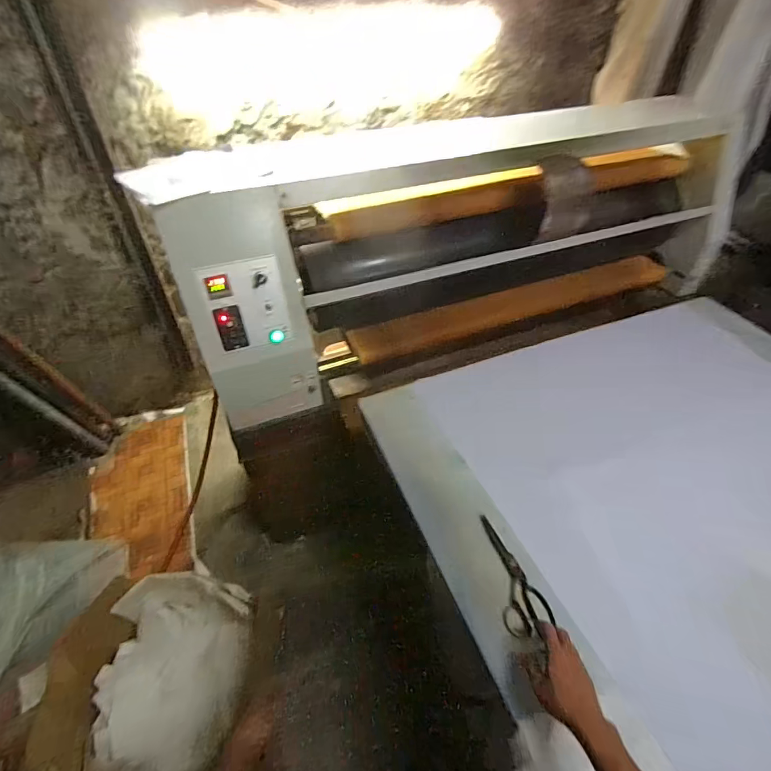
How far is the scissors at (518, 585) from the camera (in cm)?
73.1
